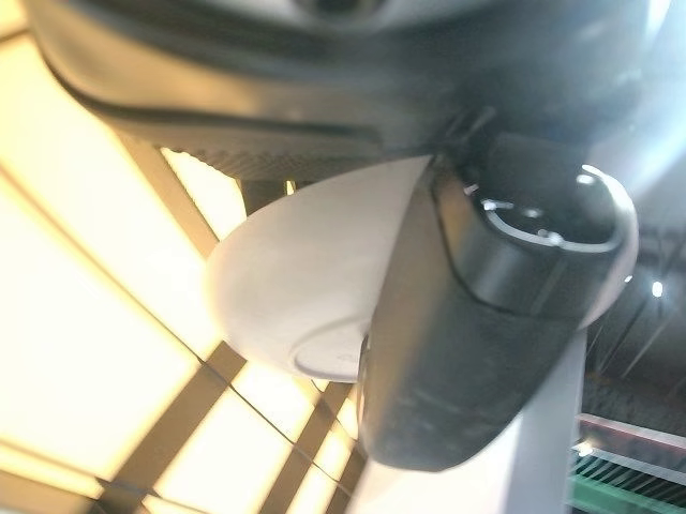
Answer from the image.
Quick one: pixel (367, 343) or pixel (502, 239), which is farther out from the camera? pixel (367, 343)
Is distance camera to pixel (383, 244) smaller than 3 centimetres? (yes/no) no
In this picture, how far from the camera is pixel (292, 192) in centimeters? 7.2 centimetres
